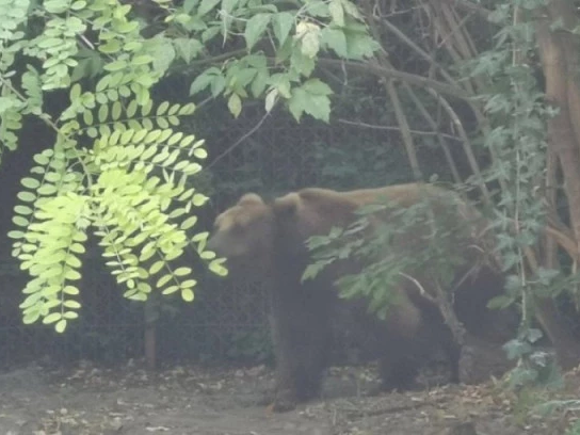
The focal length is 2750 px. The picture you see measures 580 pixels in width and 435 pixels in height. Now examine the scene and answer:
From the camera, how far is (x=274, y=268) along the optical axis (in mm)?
15414

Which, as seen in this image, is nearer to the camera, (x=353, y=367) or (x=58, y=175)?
(x=58, y=175)

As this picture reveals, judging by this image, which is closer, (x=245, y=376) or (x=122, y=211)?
(x=122, y=211)

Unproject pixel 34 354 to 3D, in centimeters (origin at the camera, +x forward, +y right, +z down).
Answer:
(1878, -174, 93)

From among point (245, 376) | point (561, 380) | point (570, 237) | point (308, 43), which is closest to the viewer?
point (308, 43)

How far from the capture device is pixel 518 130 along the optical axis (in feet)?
28.9

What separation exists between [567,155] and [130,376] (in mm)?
8378

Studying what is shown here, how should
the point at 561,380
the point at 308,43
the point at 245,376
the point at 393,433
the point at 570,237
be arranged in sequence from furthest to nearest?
the point at 245,376, the point at 393,433, the point at 570,237, the point at 561,380, the point at 308,43

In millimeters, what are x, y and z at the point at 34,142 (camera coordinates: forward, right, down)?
(17594, -1632, -480)

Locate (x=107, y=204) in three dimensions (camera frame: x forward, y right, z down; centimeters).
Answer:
(768, -51, -4)

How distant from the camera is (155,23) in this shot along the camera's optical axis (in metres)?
10.2

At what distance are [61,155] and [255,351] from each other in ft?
32.4

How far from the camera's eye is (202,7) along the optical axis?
8094 mm

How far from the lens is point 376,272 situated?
37.0ft

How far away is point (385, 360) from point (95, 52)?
7079 mm

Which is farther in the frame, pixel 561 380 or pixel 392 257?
pixel 392 257

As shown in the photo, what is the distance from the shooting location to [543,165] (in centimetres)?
952

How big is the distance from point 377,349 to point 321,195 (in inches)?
38.0

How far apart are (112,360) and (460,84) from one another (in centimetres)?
607

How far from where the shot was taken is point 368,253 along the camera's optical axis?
11.5 metres

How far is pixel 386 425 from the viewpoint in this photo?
1357 cm

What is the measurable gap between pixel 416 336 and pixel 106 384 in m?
2.68

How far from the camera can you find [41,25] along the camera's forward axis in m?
9.14
